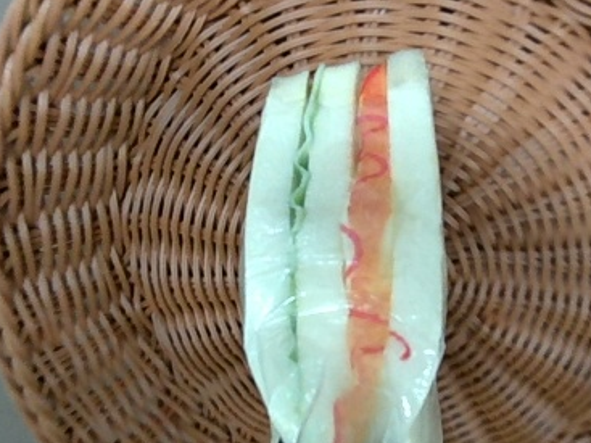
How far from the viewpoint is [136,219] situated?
26.7 cm

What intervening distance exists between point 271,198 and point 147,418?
0.146 meters

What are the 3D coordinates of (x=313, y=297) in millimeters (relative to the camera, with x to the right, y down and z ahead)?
(4, 18, 148)

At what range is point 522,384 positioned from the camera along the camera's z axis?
24.1 cm

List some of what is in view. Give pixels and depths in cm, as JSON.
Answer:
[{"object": "sandwich", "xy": [345, 277], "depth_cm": 14.8}]

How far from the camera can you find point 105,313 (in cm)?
27.0

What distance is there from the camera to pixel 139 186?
0.263 metres

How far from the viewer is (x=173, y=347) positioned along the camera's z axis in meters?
0.277

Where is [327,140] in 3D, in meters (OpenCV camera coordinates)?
(0.009, -0.022, 0.173)

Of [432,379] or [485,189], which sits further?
[485,189]

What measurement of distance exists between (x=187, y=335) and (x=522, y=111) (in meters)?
0.164

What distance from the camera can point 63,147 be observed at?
0.241 metres

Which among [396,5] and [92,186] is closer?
[396,5]

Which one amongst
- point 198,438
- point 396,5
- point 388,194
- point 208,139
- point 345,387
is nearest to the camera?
point 345,387

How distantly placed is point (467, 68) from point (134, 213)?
0.472 feet

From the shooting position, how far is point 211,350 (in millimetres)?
270

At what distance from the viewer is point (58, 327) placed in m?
0.257

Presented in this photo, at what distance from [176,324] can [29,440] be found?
11.5 centimetres
